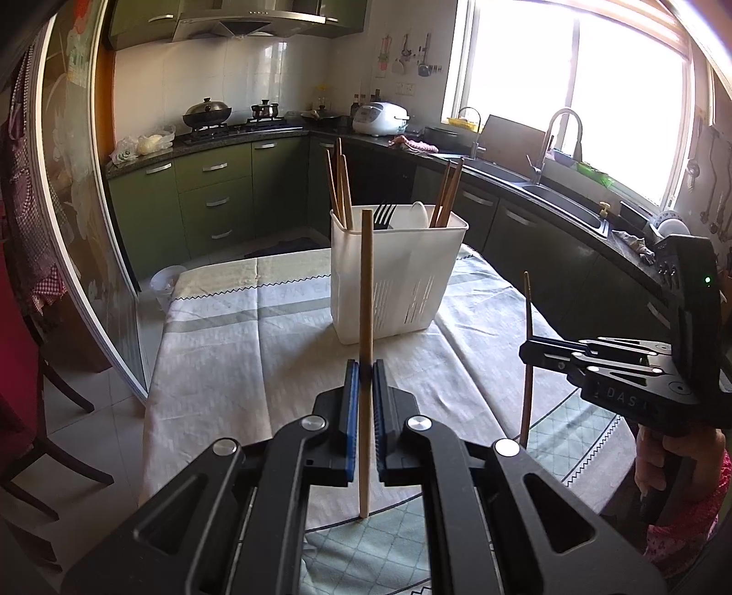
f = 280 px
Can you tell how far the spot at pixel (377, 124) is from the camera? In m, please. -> The camera is 1.354 m from the spot at pixel (377, 124).
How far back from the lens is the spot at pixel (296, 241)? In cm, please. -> Around 192.3 cm.
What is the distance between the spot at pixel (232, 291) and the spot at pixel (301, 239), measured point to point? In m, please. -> The distance is about 1.610 m.
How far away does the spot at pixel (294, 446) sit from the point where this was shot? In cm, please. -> The camera is 6.4 cm from the spot at pixel (294, 446).
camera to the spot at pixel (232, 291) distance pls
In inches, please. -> Estimated at 16.0 in.
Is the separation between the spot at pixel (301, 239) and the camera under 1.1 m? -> No.
